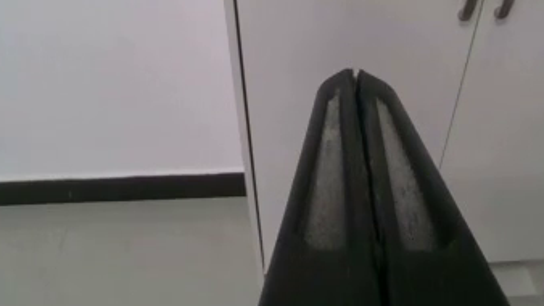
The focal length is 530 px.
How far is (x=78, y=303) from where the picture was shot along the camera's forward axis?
3.234ft

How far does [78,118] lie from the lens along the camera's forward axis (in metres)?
0.95

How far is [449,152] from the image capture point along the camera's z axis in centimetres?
64.6

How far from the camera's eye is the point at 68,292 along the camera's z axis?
3.288 feet

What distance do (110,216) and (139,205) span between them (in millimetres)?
58

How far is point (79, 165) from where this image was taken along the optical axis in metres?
1.04

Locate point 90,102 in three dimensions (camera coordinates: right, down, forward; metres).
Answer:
(-0.310, -0.089, 0.926)

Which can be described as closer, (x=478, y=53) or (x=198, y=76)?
(x=478, y=53)

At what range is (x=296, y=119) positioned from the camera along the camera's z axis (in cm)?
58.7

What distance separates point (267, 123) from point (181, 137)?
1.440 feet

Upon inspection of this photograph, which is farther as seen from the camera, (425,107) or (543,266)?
(543,266)

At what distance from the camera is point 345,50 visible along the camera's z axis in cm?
52.1

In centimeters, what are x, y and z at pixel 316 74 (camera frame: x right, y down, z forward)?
(4.6, -8.2, 54.2)

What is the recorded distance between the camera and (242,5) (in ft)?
1.55

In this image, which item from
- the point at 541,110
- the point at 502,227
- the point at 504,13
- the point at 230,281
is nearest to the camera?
the point at 504,13

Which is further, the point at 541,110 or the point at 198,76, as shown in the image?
the point at 198,76

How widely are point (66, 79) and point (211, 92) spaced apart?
236 millimetres

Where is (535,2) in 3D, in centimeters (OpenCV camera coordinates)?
(25.6, -14.6, 48.6)

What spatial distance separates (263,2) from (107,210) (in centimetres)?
74.9

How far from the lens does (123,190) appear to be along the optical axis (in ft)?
3.58

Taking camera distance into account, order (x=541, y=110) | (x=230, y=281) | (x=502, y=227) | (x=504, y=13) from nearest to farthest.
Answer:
(x=504, y=13)
(x=541, y=110)
(x=502, y=227)
(x=230, y=281)

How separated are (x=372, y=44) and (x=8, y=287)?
2.746 feet

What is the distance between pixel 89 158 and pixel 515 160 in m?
0.75
